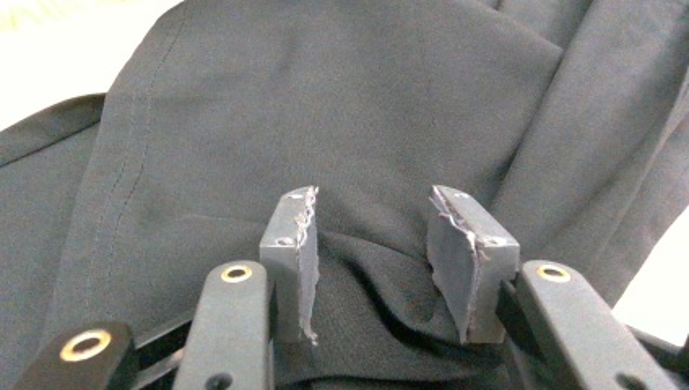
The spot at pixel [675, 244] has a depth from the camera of 12.6 cm.
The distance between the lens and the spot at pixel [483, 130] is 16.5 cm.
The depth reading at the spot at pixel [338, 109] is 17.6 cm.
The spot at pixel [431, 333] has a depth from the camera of 9.7 cm.
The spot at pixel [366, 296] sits 11.6 cm from the camera.
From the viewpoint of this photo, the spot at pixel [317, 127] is 17.3 cm away.
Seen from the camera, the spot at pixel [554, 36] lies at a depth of 18.4 cm.
